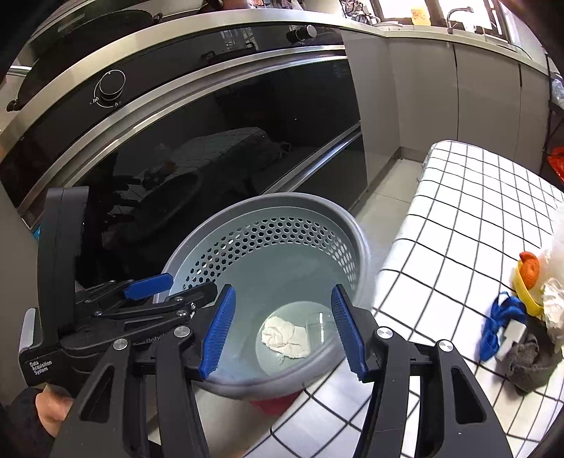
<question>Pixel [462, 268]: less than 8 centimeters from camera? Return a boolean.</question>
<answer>false</answer>
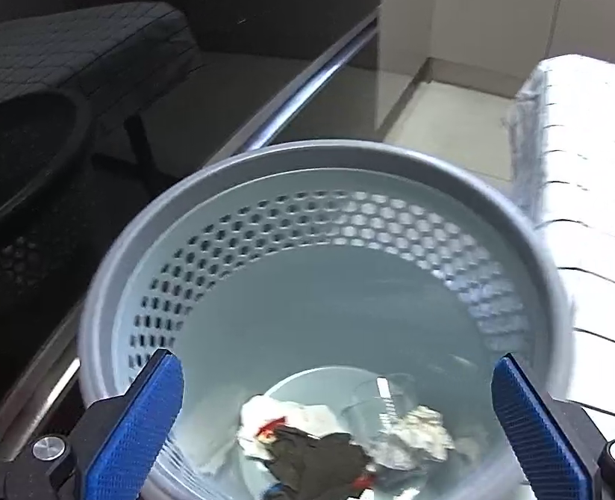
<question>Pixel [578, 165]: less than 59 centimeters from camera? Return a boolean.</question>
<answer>true</answer>
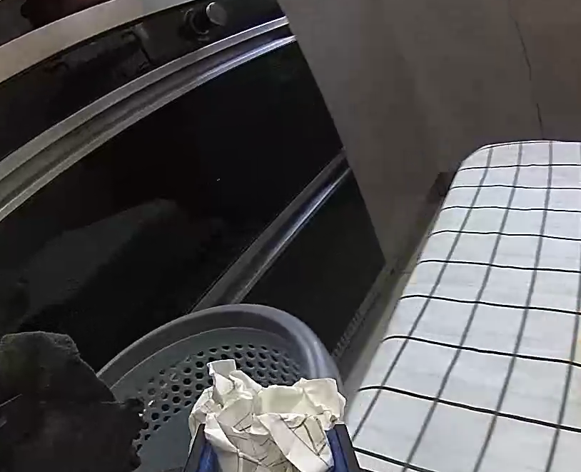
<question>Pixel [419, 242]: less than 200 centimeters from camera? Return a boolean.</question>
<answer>true</answer>
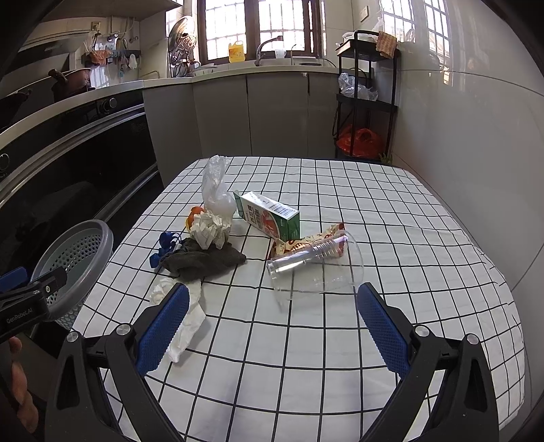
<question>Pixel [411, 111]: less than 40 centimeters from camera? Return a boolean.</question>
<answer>false</answer>
